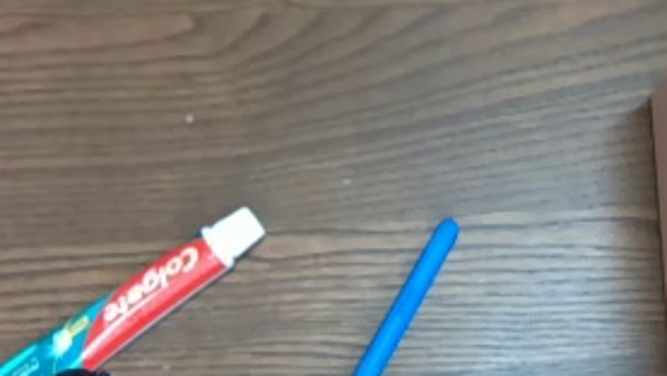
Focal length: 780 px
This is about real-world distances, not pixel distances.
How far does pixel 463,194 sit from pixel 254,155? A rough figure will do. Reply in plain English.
About 107 millimeters apart.
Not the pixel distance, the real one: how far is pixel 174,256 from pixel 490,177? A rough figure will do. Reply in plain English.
Roughly 153 millimeters.
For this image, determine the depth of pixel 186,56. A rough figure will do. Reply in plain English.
Estimated at 428 millimeters.
